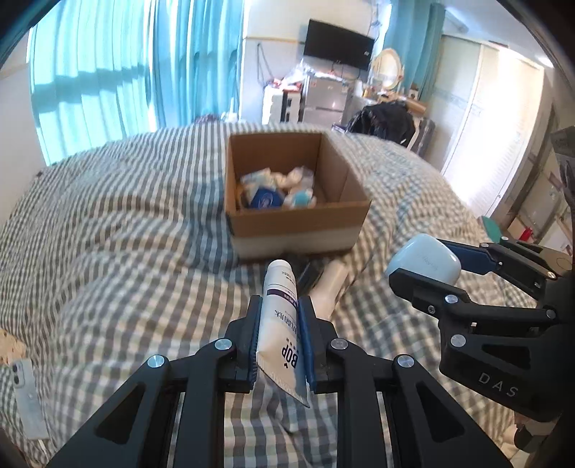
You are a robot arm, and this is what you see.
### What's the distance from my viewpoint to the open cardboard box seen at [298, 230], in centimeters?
28.6 cm

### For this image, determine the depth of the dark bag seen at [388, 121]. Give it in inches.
44.4 in

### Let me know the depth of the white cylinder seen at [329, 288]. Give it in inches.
11.2 in

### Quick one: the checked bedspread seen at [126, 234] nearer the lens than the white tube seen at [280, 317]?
No

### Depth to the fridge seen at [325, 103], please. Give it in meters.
1.689 m

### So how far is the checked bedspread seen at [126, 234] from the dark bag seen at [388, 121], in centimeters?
148.9 cm

